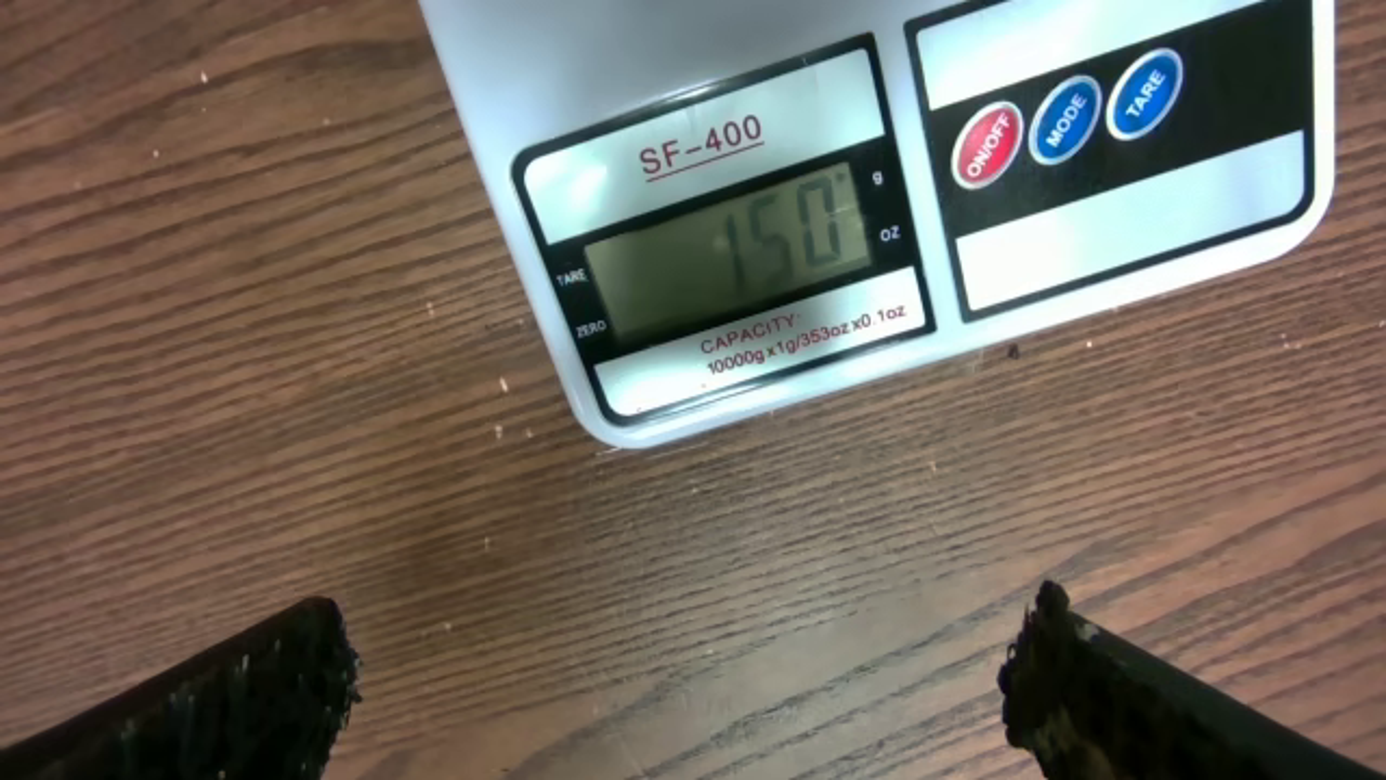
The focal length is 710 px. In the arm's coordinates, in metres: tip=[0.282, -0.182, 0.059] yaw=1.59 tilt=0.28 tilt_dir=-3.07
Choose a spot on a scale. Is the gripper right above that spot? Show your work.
Scale: at (826, 191)
Spot straight below the gripper: (697, 487)
Error right in the image ~ 0.023 m
Error up in the image ~ 0.064 m
Image right, in the arm's axes = (cos(yaw), sin(yaw)) = (cos(1.59), sin(1.59)) = (-0.019, 1.000)
Image up, in the arm's axes = (-sin(yaw), cos(yaw)) = (-1.000, -0.019)
Move = error right * image right + error up * image up = 0.023 * (-0.019, 1.000) + 0.064 * (-1.000, -0.019) = (-0.064, 0.022) m
New position = tip + move = (0.282, -0.182) + (-0.064, 0.022) = (0.218, -0.160) m
Length of the move = sqrt((-0.064)**2 + 0.022**2) = 0.068 m
Lined up (within 0.02 m)? 0.068 >= 0.02, so no
